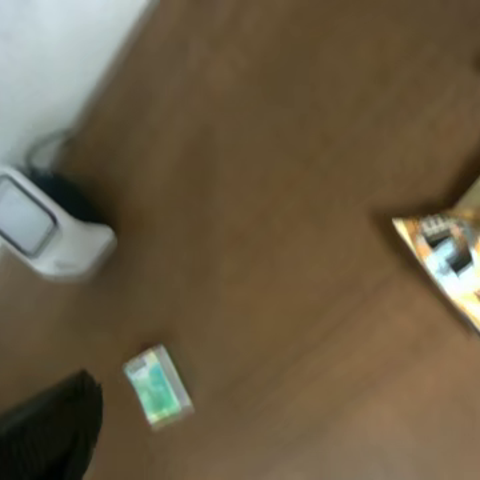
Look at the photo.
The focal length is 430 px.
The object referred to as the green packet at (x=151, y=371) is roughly 89 millimeters long.
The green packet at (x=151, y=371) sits 526 millimeters from the camera.
